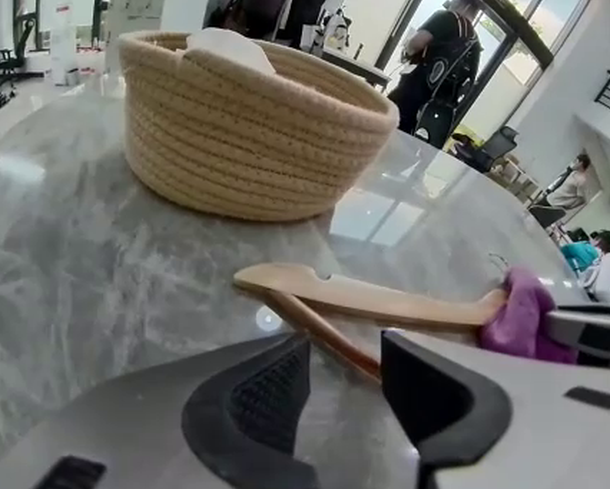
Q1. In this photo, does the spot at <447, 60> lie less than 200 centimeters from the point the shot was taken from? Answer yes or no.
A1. yes

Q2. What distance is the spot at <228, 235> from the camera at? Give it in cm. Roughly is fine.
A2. Its depth is about 14 centimeters.

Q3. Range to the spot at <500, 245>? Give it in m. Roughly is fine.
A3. Roughly 0.26 meters from the viewpoint.

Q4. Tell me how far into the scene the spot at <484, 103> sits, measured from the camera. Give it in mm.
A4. Roughly 2424 millimeters from the viewpoint.

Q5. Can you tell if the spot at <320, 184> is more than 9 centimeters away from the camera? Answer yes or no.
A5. yes

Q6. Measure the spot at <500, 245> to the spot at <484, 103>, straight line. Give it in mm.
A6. Estimated: 4169 millimeters.

